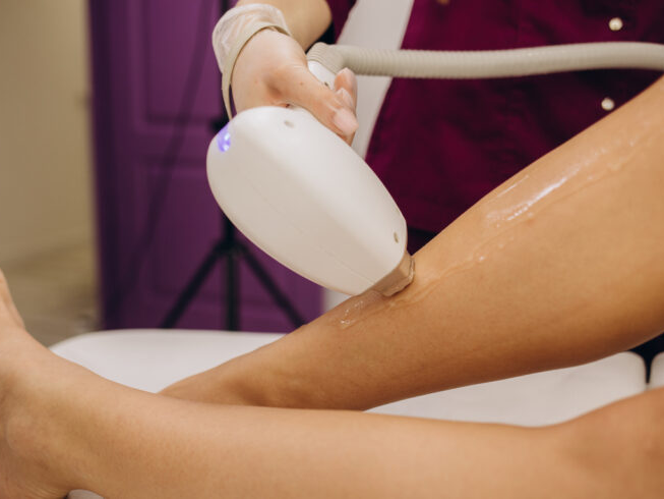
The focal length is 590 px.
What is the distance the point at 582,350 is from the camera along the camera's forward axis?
0.51m

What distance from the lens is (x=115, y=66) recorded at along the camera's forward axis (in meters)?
2.14

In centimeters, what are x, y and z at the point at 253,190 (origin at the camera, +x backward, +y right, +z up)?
(-44, -6, 4)

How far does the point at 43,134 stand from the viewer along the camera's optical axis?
325cm

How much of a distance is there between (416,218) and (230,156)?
0.51m

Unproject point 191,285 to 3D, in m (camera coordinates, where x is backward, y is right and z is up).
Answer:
(-1.56, -0.37, -0.10)

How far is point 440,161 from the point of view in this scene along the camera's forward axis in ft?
2.96

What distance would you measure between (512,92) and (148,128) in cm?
160

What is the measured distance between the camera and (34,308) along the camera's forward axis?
7.98 feet

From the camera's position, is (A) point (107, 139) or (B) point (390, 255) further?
(A) point (107, 139)

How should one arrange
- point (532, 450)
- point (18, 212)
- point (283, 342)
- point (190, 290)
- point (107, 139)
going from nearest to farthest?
1. point (532, 450)
2. point (283, 342)
3. point (190, 290)
4. point (107, 139)
5. point (18, 212)

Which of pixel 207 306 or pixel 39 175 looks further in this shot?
pixel 39 175

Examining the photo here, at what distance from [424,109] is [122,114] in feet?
5.17

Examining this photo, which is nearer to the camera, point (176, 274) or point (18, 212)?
point (176, 274)

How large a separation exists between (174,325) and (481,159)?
63.3 inches

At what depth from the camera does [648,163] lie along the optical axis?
467mm

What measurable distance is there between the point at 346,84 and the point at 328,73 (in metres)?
0.04

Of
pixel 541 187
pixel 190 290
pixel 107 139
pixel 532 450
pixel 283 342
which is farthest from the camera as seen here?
pixel 107 139

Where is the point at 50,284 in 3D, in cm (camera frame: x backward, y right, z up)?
(-277, -132, -16)

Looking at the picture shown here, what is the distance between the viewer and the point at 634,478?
38 cm

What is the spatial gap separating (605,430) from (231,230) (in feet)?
4.09

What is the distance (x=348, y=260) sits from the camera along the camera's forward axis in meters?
0.46

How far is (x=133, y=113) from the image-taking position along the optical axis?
2163 mm
